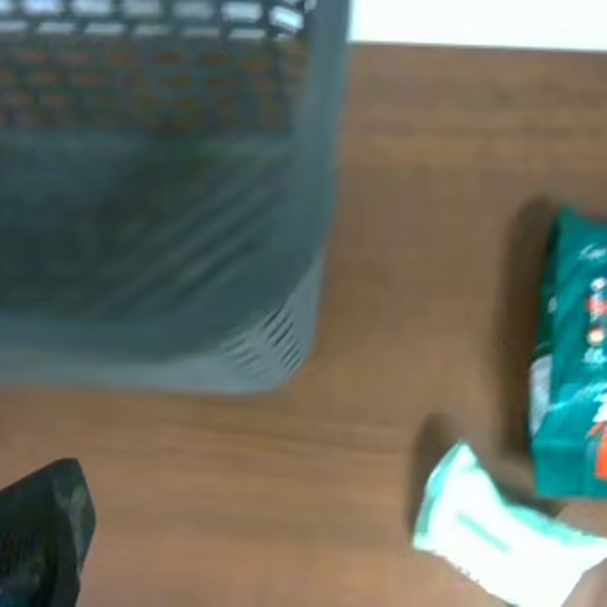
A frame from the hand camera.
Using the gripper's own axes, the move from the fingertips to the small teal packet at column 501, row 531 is 7.1 cm right, 25.4 cm down and 22.1 cm forward.
